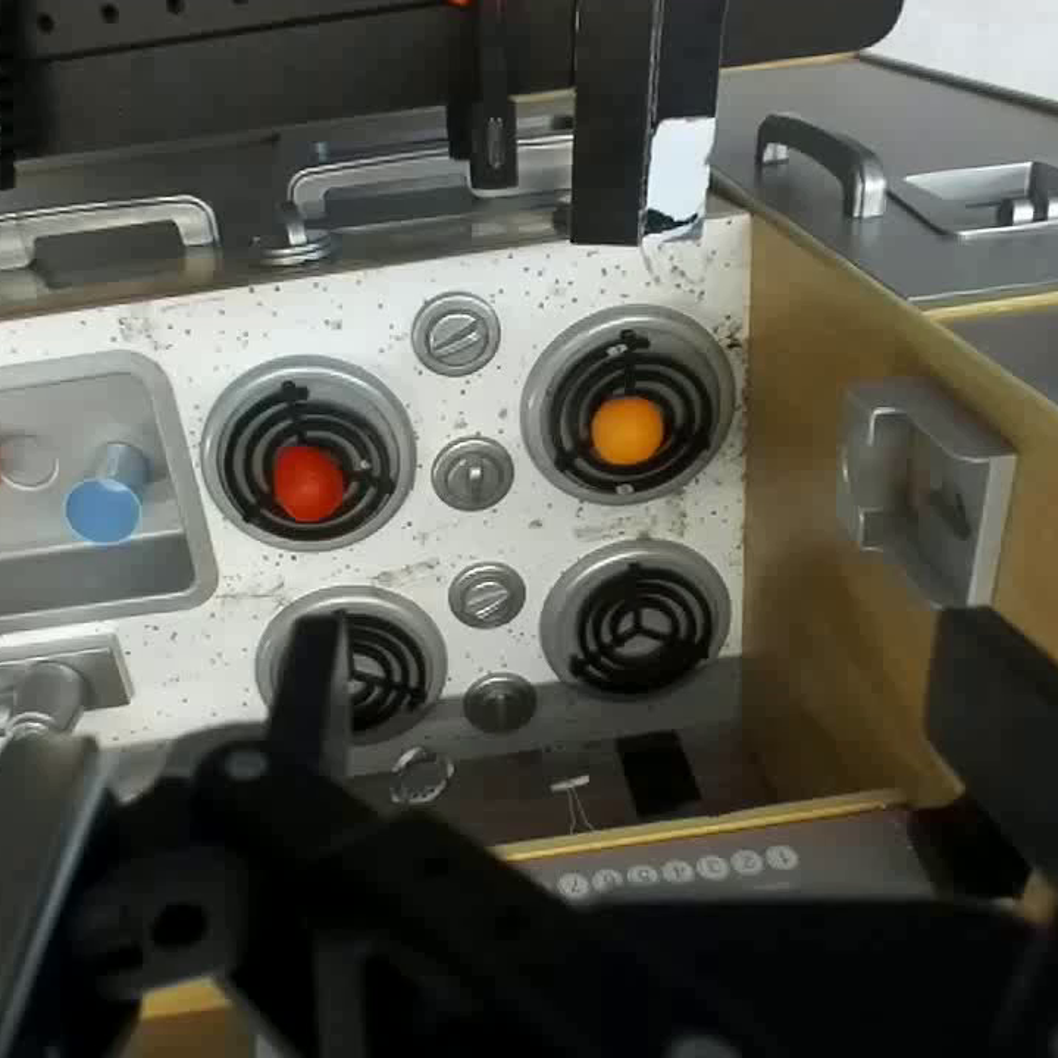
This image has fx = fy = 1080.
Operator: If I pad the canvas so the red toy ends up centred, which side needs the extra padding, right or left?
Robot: left
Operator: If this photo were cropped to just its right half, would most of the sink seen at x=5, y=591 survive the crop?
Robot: no
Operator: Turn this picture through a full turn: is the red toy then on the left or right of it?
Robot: left
